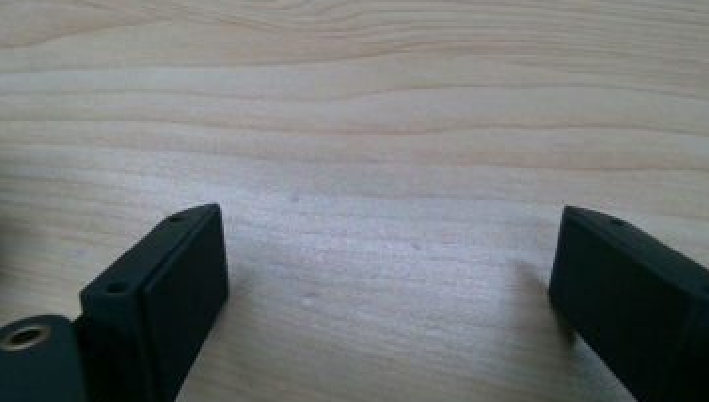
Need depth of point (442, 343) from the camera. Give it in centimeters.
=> 9.6 cm
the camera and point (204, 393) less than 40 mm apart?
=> no
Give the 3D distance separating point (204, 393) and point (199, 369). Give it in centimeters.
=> 0.5 cm
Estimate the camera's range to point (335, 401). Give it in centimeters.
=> 9.0 cm
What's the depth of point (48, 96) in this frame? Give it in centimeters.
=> 13.1 cm
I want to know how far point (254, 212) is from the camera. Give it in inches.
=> 4.4 in
